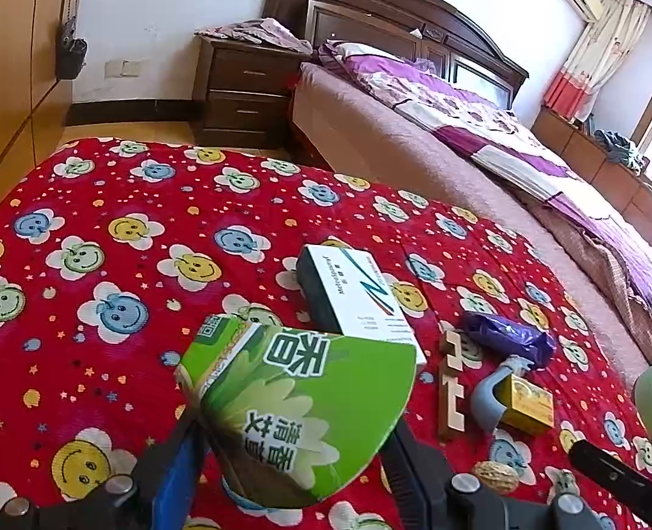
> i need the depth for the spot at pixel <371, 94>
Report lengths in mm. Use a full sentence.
The estimated depth of the spot at pixel <371, 94> from the camera is 1400 mm.
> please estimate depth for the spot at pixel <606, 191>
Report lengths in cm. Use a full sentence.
The depth of the spot at pixel <606, 191> is 237.1 cm.
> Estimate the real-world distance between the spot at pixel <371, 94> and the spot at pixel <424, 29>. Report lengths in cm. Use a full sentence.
The direct distance between the spot at pixel <371, 94> and the spot at pixel <424, 29> works out to 103.6 cm.
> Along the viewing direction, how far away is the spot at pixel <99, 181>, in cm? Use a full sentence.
The spot at pixel <99, 181> is at a depth of 25.5 cm.
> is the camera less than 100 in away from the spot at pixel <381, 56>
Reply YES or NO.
YES
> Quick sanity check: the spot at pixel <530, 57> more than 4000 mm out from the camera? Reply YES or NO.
NO
